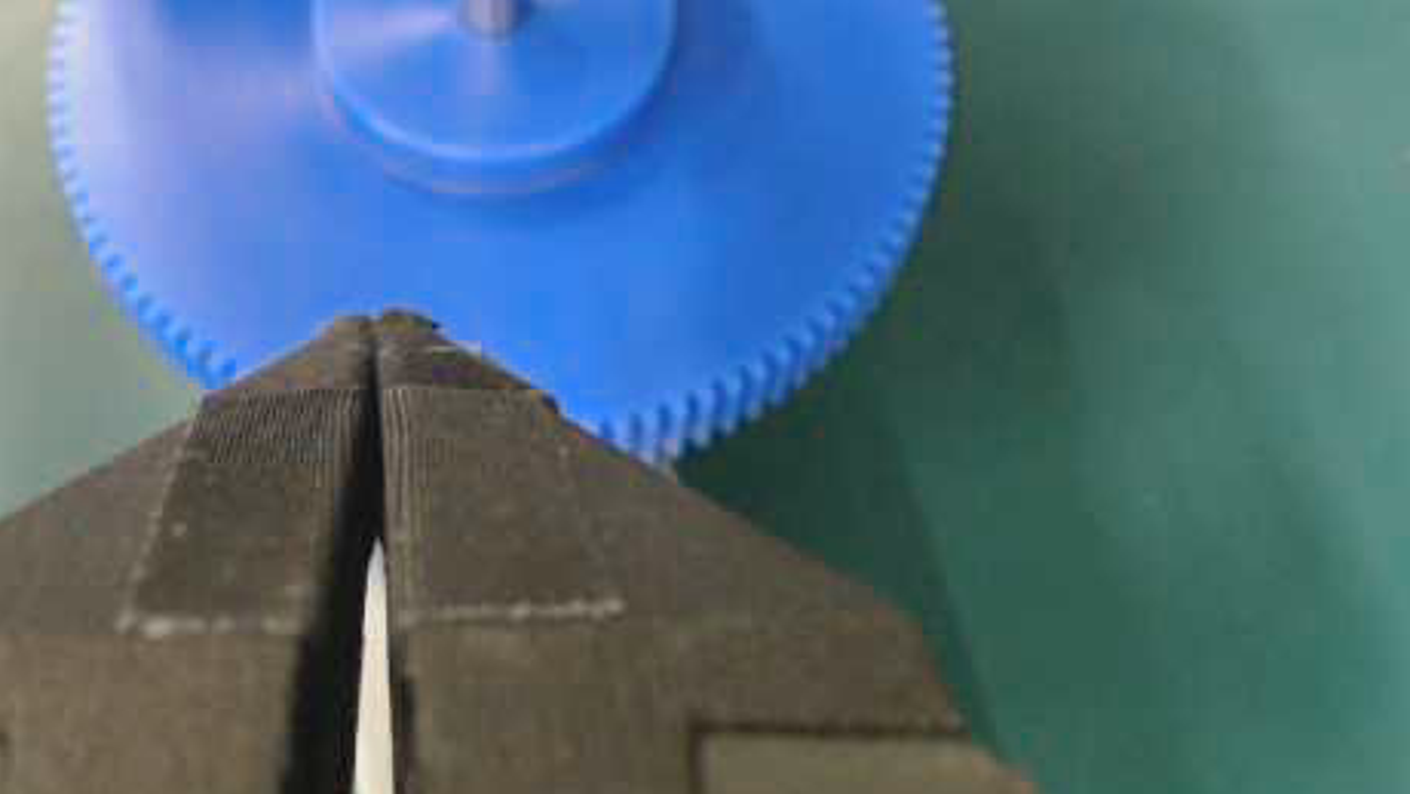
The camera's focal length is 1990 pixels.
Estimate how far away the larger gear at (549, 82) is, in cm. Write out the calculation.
True span ≈ 15.0 cm
Opposite edges: (66, 5), (943, 145)
Span in pixels = √((943 - 66)² + (145 - 5)²) = 888 px
Distance = focal length · true span / span in pixels = 1990 · 15.0 / 888 = 33.6 cm
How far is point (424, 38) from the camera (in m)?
0.328
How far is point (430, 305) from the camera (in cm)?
31.6
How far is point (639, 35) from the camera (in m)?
0.326
